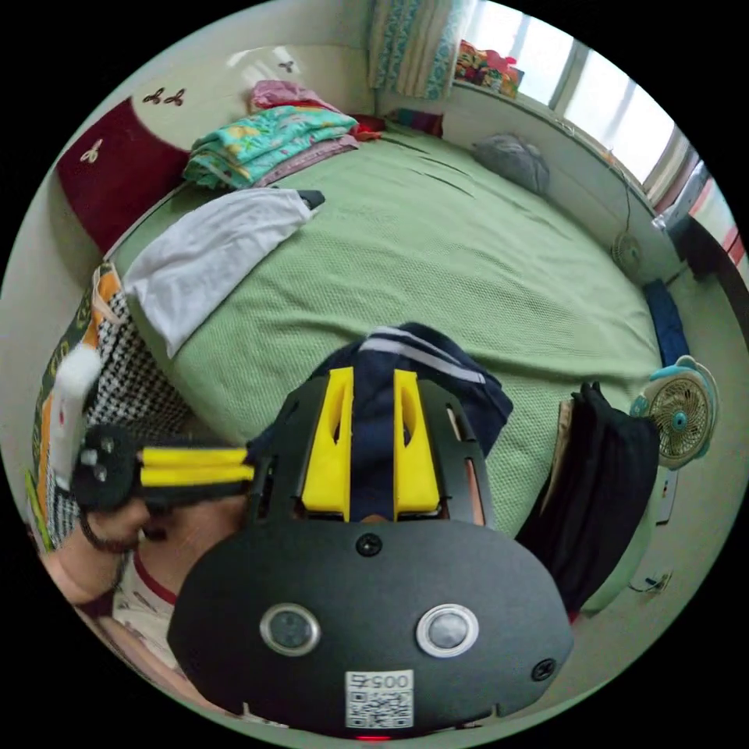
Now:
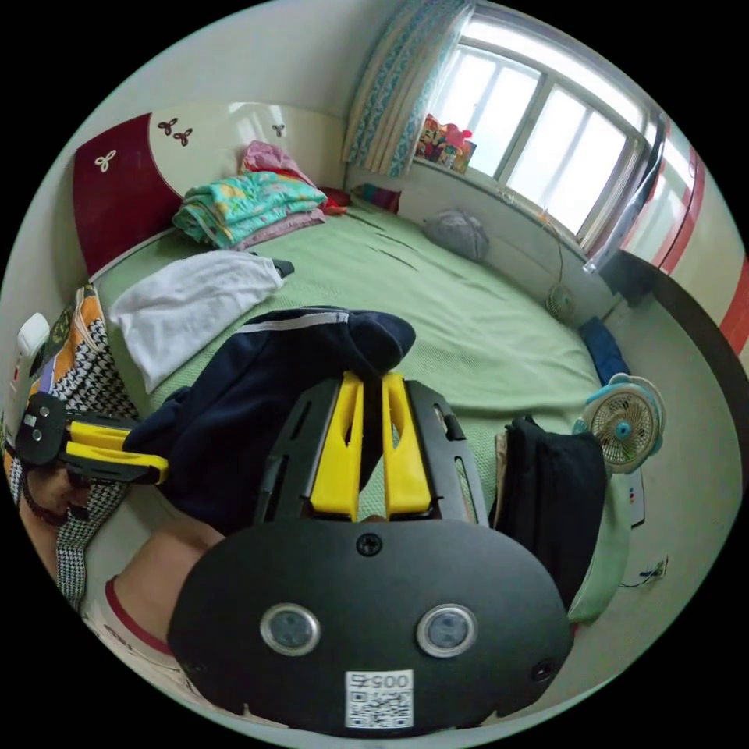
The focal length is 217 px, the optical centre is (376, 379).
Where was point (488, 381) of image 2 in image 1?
[556, 336]
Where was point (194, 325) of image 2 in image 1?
[212, 277]
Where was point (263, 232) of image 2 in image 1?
[286, 165]
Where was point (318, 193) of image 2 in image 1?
[346, 119]
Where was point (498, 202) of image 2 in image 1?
[557, 132]
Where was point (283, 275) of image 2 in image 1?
[312, 207]
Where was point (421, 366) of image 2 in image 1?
[485, 312]
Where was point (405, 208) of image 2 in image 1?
[450, 132]
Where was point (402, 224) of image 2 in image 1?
[449, 148]
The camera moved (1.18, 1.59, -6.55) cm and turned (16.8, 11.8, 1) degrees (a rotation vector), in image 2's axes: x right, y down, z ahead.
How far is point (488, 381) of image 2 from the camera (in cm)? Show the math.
In image 1: (556, 336)
Lens distortion: too large to triangulate
Depth ≈ 48.9 cm
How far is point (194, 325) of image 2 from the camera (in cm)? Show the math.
In image 1: (212, 277)
Lens distortion: too large to triangulate
Depth ≈ 32.7 cm
